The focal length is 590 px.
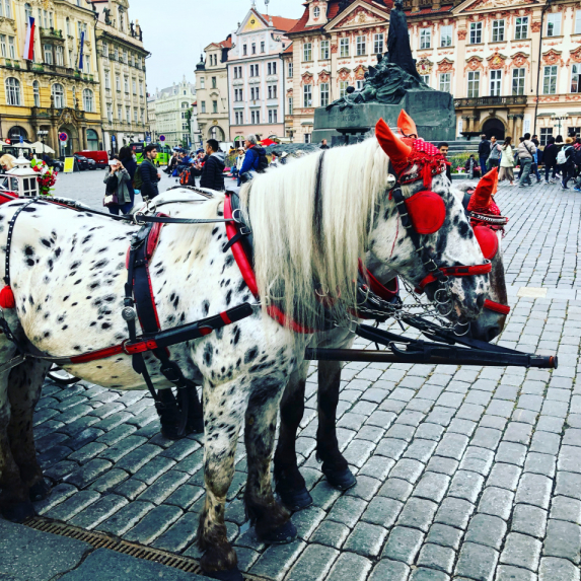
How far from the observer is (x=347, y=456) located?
363cm

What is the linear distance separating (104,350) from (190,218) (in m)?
0.68

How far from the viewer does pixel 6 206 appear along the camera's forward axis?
2946mm

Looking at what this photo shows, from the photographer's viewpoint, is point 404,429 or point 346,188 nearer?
point 346,188

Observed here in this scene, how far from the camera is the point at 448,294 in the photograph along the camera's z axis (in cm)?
234

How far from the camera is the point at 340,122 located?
19.2 meters

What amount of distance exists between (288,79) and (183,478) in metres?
67.5

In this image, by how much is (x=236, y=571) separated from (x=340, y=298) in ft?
4.23

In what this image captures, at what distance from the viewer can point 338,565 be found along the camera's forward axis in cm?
267

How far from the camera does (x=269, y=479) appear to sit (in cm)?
293

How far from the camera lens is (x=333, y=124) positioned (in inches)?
763

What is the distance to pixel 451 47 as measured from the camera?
156ft

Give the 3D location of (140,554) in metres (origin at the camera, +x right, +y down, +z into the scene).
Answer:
(-0.70, 1.23, 2.75)

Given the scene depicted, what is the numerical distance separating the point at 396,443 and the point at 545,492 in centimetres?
91

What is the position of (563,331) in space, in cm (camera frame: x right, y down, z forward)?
(273, 41, 589)

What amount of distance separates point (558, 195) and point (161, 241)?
17.3 meters

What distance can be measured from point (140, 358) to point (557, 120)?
4886 cm

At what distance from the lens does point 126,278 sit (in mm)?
2541

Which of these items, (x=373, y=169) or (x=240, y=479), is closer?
(x=373, y=169)

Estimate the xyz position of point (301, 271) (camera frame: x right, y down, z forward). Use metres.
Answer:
(0.04, -0.08, 2.33)

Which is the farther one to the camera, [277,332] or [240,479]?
[240,479]

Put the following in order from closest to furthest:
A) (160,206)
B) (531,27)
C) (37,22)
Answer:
(160,206) → (531,27) → (37,22)

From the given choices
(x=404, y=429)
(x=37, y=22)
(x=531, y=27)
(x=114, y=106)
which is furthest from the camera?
(x=114, y=106)
